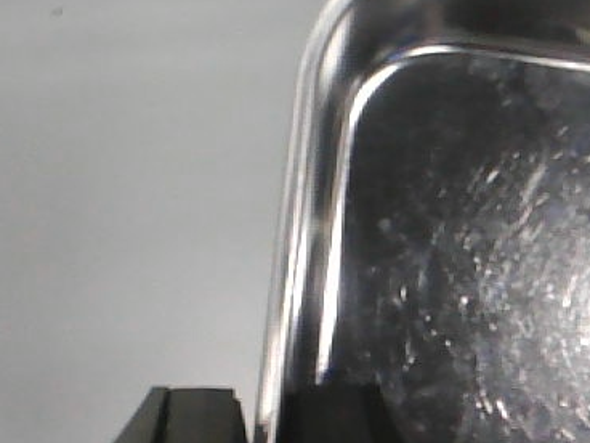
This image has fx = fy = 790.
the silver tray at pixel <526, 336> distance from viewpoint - 0.19 meters
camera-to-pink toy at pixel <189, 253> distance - not visible
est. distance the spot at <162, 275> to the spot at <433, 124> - 1.08 meters
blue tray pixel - not in frame
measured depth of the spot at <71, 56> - 1.50 meters
